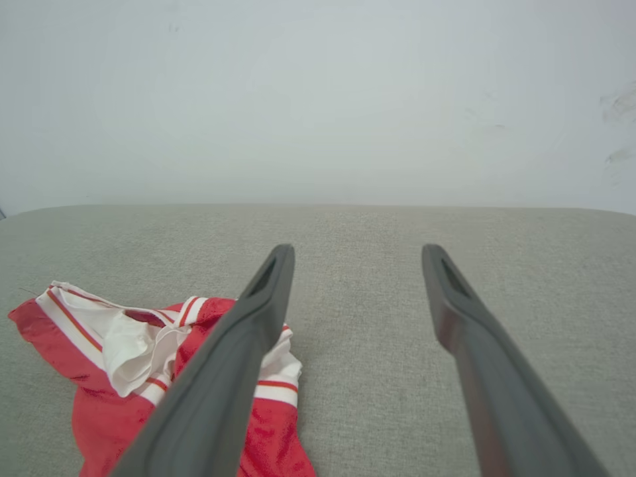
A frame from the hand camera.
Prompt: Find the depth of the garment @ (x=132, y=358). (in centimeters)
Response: around 24 centimeters

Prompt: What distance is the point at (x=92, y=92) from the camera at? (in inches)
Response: around 26 inches

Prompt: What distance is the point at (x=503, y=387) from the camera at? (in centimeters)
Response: around 6 centimeters

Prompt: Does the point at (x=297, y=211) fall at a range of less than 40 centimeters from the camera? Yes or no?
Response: no

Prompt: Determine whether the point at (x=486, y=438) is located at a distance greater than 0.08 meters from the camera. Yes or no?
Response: no

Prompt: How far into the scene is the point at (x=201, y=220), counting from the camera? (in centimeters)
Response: around 49 centimeters

